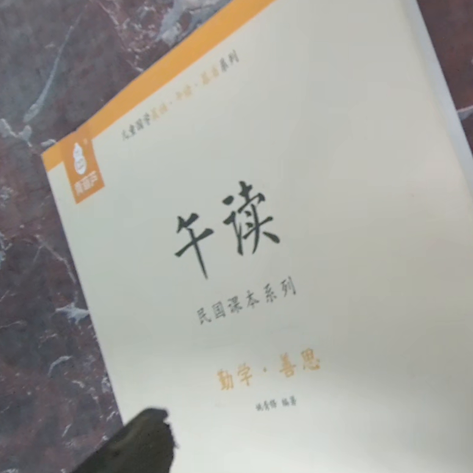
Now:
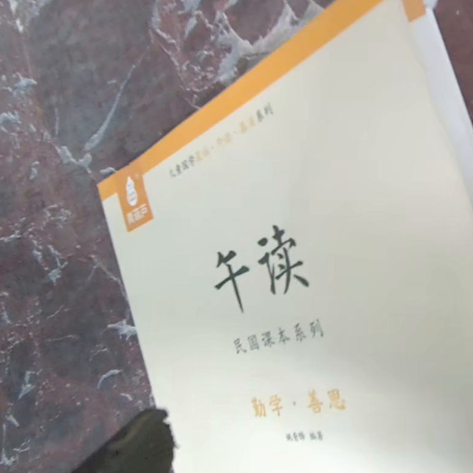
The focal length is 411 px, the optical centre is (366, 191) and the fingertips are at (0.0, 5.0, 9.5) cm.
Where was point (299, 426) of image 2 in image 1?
[271, 393]
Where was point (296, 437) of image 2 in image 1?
[267, 405]
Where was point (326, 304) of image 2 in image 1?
[299, 260]
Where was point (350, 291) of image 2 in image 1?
[325, 250]
